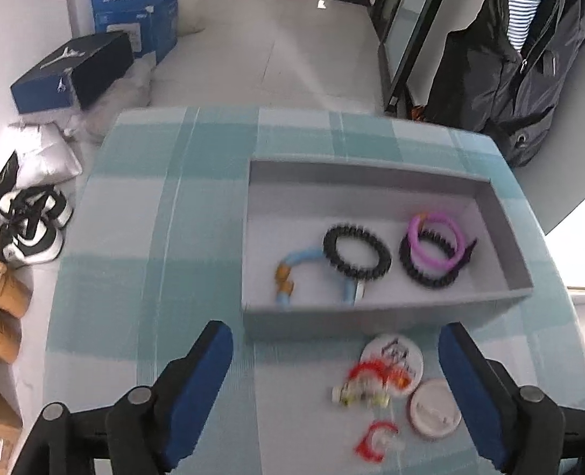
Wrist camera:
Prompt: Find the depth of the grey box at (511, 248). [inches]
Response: Around 7.7 inches

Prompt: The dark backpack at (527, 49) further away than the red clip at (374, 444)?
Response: Yep

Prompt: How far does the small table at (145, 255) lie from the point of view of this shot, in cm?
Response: Around 21.9 centimeters

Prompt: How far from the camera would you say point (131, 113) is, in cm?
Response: Around 29.7 centimeters

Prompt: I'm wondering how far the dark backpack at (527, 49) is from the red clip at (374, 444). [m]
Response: Around 0.536 meters

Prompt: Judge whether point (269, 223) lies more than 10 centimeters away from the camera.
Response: Yep

